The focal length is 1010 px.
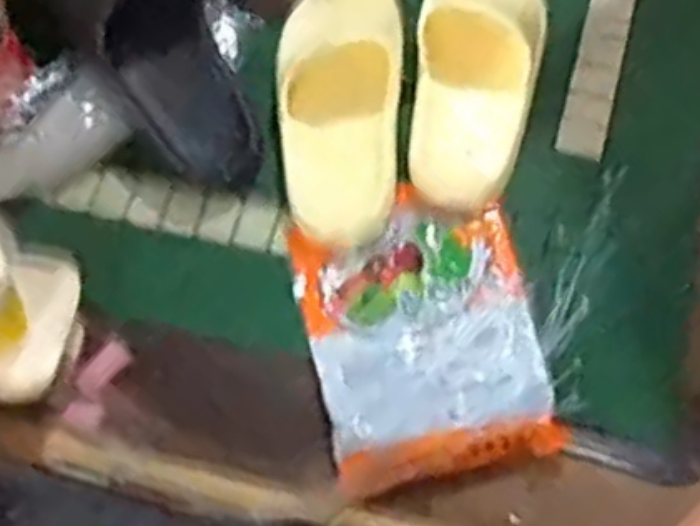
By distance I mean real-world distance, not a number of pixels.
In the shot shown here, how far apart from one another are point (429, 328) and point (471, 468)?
0.119 meters

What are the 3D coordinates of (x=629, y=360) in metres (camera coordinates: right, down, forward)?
(0.210, 0.073, 0.743)

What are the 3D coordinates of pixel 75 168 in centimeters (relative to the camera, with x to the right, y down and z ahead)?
(-22.2, -7.5, 84.2)

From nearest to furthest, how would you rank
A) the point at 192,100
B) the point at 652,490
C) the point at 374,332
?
the point at 652,490 < the point at 374,332 < the point at 192,100

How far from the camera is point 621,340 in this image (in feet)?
2.459

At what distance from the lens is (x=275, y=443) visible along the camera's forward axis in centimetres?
76.2

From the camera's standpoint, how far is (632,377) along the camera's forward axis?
2.419 ft

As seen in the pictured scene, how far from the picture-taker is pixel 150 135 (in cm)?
84.0

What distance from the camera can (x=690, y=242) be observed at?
79.5 cm

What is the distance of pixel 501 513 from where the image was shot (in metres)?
0.697

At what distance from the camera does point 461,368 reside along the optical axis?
75.4cm

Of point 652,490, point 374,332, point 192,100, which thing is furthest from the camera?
point 192,100

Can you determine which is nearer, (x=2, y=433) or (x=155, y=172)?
(x=2, y=433)

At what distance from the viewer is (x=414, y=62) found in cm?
86.0

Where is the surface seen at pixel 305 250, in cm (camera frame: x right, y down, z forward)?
(-3.4, -0.9, 79.5)

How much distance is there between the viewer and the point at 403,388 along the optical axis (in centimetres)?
74.8

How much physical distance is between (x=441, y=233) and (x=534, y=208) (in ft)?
0.251

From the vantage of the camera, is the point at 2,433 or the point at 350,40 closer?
the point at 2,433

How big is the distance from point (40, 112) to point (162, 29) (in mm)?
124

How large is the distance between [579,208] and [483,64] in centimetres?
14.5

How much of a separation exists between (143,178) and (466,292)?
0.925ft

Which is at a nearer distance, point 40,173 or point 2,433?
point 2,433

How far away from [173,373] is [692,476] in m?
0.398
